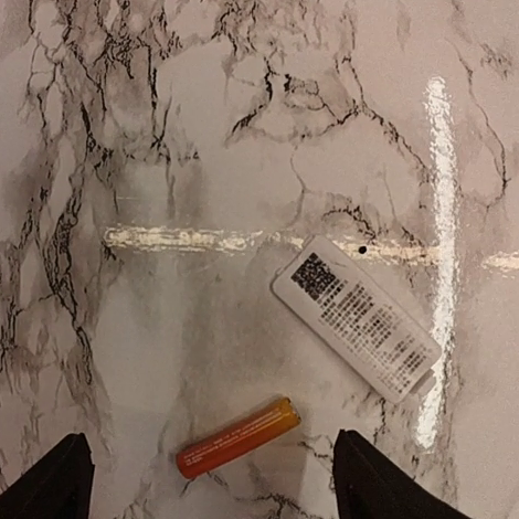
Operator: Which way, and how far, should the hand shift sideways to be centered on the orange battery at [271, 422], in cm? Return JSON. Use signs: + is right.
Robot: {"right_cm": 1.9}
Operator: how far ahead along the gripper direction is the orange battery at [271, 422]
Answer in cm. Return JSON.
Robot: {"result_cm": 1.5}
